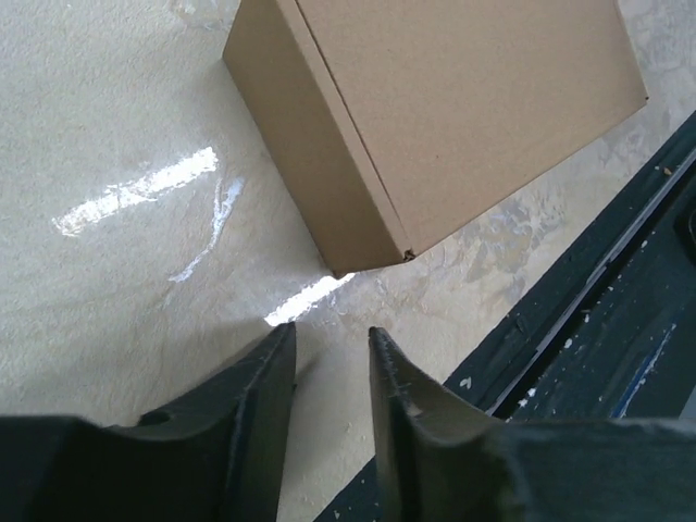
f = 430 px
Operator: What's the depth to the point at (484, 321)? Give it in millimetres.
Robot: approx. 215mm
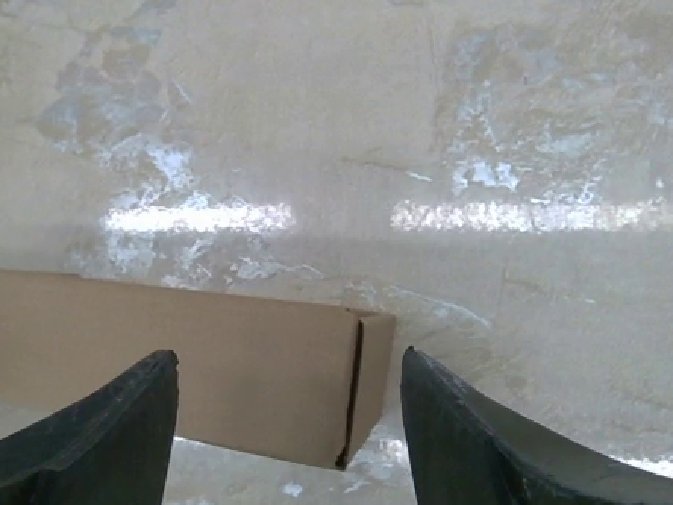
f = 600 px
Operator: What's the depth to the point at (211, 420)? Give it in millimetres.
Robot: approx. 199mm
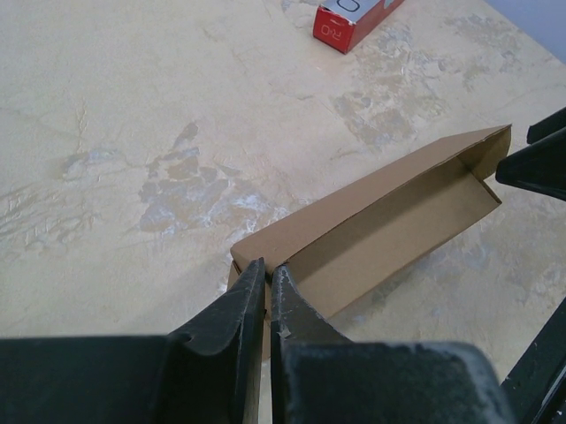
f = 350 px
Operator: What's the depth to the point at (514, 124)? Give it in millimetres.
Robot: approx. 420mm
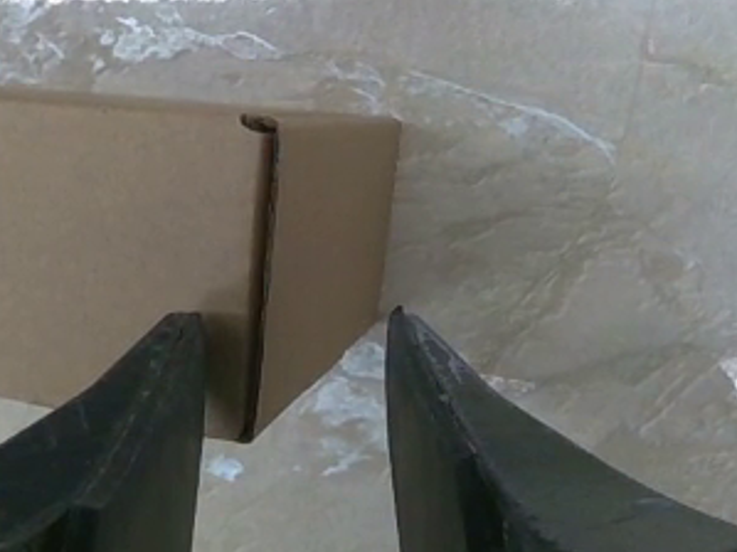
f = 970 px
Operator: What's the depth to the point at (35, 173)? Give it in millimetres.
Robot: approx. 151mm
